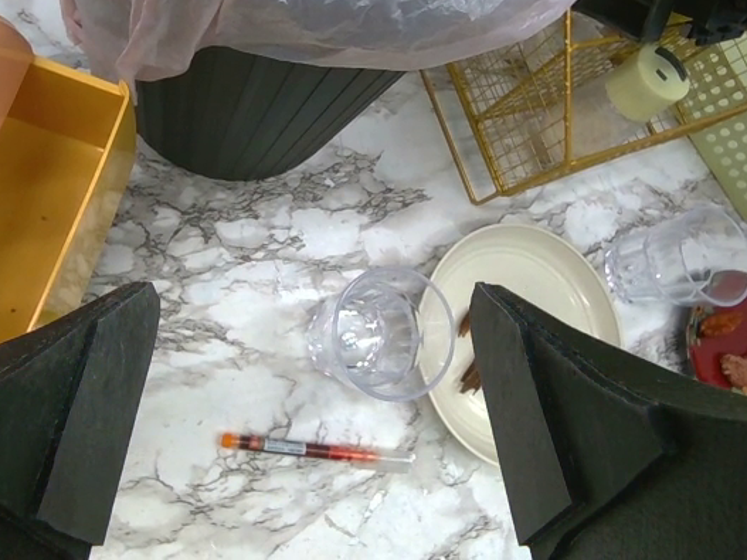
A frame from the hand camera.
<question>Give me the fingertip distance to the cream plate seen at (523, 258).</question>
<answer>~381 mm.</answer>
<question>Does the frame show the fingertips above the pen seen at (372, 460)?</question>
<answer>Yes.</answer>
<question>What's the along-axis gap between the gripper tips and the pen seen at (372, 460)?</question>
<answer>~48 mm.</answer>
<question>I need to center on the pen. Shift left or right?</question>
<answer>Right.</answer>
